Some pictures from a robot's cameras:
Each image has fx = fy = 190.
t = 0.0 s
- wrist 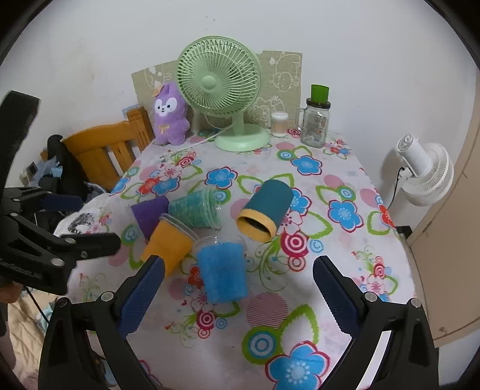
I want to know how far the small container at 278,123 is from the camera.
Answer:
approx. 53.1 centimeters
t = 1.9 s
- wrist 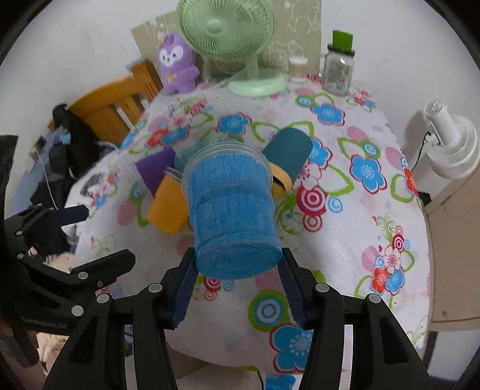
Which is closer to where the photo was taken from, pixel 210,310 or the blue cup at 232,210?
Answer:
the blue cup at 232,210
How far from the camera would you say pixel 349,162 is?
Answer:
approx. 28.5 centimeters
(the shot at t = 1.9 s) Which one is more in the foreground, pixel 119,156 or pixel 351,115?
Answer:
pixel 351,115
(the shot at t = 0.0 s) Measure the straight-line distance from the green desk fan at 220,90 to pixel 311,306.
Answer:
approx. 44.1 centimeters
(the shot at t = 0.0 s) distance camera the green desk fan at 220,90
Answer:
approx. 35.0 centimeters
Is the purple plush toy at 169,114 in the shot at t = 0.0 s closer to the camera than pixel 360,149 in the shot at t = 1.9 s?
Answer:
no
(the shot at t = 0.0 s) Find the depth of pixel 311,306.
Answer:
approx. 22.0 centimeters
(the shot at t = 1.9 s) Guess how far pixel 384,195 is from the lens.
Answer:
approx. 24.5 centimeters
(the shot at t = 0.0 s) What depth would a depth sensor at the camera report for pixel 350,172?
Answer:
approx. 42.0 centimeters
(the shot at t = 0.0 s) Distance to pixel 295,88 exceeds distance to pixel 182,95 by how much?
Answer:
approx. 9.2 centimeters
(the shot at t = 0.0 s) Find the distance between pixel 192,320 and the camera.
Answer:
approx. 21.9 centimeters
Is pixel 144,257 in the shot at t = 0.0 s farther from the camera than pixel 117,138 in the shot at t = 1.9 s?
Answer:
no
